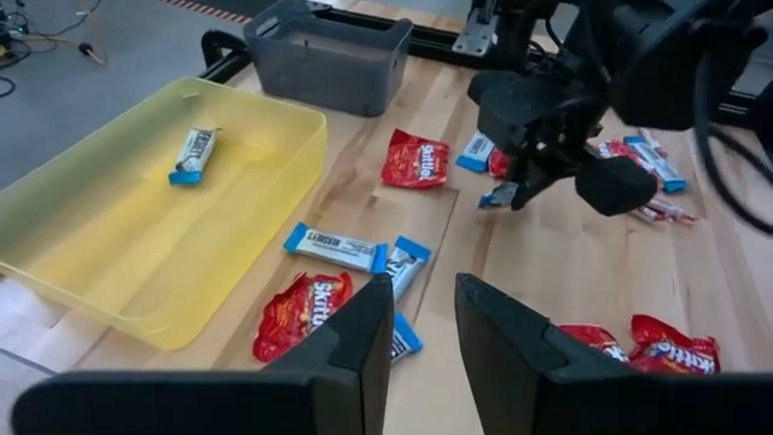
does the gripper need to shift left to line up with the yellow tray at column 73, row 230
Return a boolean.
True
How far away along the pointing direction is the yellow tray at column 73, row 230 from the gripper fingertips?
Approximately 23.9 cm
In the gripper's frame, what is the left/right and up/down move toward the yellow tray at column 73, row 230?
30.7 cm to the left, 7.6 cm down
